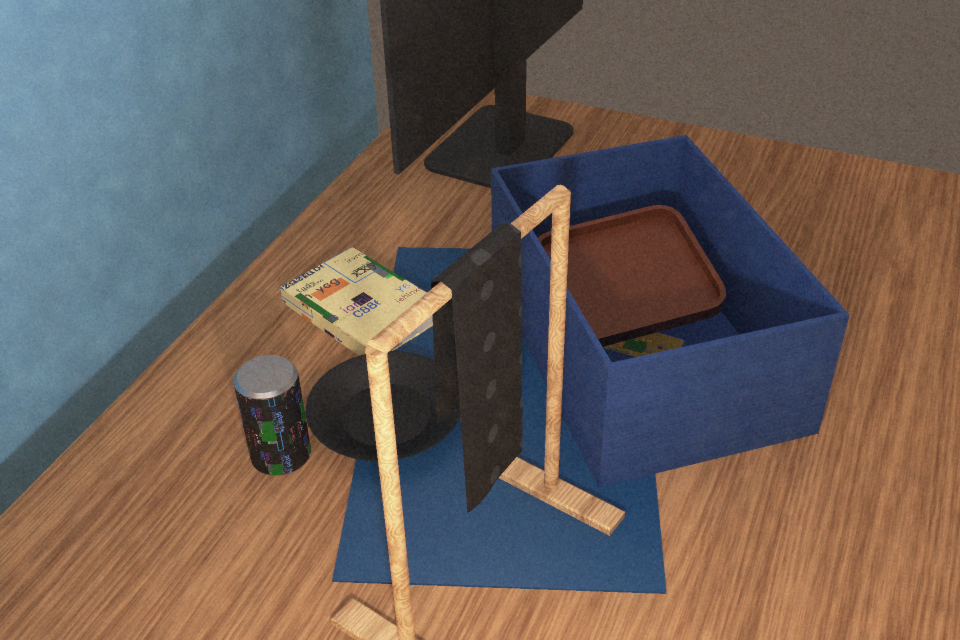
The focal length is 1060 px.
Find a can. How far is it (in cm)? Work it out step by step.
Position in the image: (273, 414)
Opposite edges: (260, 356), (286, 473)
Size in the image = √((286 − 260)² + (473 − 356)²) = 120 px
True size ≈ 13.2 cm
Distance from the camera = focal length × true size ÷ size in the image = 1060 × 13.2 ÷ 120 = 116.6 cm
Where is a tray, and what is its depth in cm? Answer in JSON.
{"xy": [639, 274], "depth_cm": 126.3}
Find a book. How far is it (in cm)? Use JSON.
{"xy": [353, 299], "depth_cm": 133.2}
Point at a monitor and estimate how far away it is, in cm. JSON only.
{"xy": [461, 71], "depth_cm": 146.3}
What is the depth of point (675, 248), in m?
1.287
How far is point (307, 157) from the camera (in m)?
1.778
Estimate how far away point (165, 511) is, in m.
1.107
